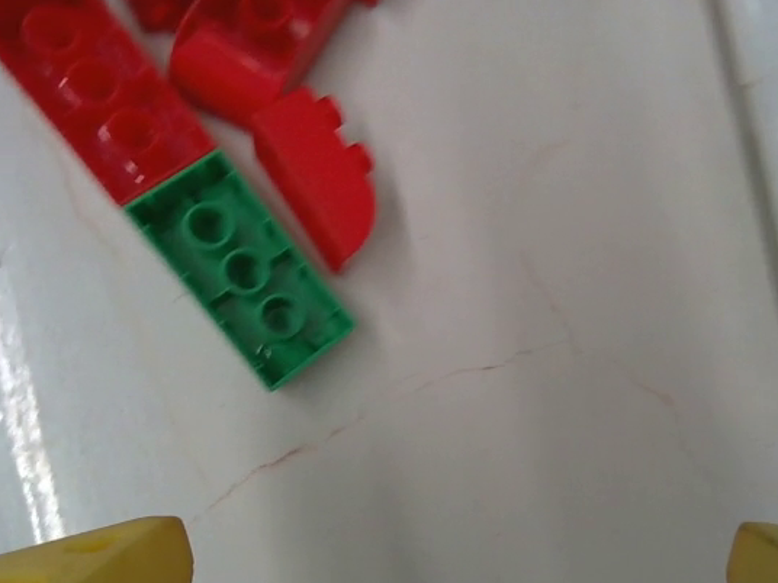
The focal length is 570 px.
> Which side edge, right or left, could the green lego at pixel x=203, y=219 reach only after the longer sideways trip? Answer in JSON.
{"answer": "right"}
> Counting sideways only, which of the red rectangular plastic brick at pixel x=74, y=60 or the green lego at pixel x=203, y=219 sits farther from the right side of the frame? Answer in JSON.
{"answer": "the red rectangular plastic brick"}
> In an unaltered print of this photo, which half, left or right, should you tell a friend to check for the red rectangular plastic brick at pixel x=74, y=60? Answer in JSON.
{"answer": "left"}
